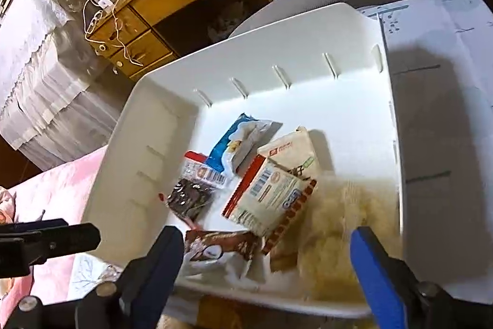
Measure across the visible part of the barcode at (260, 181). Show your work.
Real size ≈ 2.9 cm
Opposite edges: (252, 195), (270, 167)
Size in the image = sqrt((270 - 252)^2 + (195 - 167)^2) = 33 px
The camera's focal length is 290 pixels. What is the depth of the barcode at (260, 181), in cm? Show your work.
Depth = focal length * real size / size in the image = 290 * 2.9 / 33 = 25.5 cm
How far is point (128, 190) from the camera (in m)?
0.324
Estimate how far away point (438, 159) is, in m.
0.210
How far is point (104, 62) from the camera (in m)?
1.337
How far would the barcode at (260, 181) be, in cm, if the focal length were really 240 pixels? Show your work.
Depth = focal length * real size / size in the image = 240 * 2.9 / 33 = 21.1 cm
